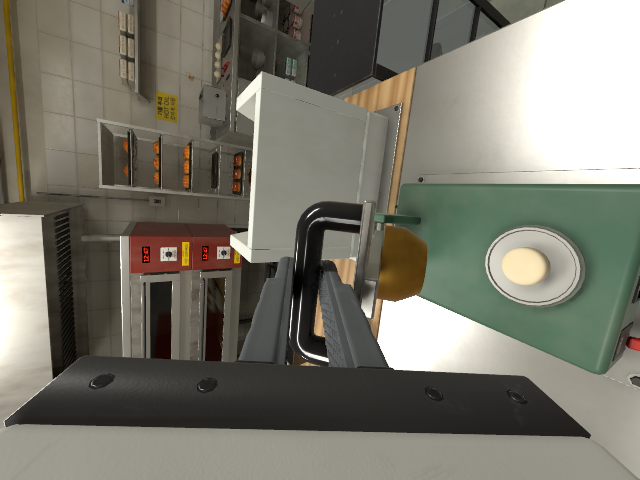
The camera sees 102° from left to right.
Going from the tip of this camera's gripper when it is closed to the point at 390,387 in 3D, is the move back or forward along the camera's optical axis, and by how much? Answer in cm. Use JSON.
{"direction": "back", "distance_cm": 13.7}

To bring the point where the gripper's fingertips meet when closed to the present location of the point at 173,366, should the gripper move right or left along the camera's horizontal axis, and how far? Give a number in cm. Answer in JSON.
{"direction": "left", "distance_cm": 2.7}

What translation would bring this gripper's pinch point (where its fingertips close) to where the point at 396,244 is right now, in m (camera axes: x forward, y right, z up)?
(0.038, 0.083, 0.022)

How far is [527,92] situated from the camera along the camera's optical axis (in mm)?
435

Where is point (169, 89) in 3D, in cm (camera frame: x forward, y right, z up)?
(255.0, -148.7, 148.7)

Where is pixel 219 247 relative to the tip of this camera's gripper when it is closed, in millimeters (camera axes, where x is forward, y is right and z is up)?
(2051, -868, -40)

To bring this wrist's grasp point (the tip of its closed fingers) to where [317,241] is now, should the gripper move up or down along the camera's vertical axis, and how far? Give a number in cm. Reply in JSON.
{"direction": "up", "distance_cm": 2.5}

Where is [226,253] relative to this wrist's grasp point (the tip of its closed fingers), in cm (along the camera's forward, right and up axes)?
(208.3, -81.8, -9.4)

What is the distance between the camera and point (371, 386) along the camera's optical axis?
0.226 feet

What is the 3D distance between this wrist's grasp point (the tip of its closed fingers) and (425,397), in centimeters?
14.5

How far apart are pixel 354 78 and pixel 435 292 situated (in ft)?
2.174

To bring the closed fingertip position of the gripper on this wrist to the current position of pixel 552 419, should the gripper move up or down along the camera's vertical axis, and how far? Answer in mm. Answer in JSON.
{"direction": "down", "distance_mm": 19}

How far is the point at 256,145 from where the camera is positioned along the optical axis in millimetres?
519

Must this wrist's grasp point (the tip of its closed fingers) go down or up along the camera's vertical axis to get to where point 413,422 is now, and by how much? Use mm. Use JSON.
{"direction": "down", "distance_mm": 16}

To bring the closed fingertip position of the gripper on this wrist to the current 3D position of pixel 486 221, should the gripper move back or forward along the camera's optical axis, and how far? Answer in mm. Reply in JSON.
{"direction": "forward", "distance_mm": 189}

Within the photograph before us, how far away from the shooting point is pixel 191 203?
9.312 ft

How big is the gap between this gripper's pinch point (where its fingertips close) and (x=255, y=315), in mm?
93

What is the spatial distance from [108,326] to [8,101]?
6.870 ft

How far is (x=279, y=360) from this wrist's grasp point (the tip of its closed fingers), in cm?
11.7

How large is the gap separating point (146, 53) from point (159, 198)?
4.386ft
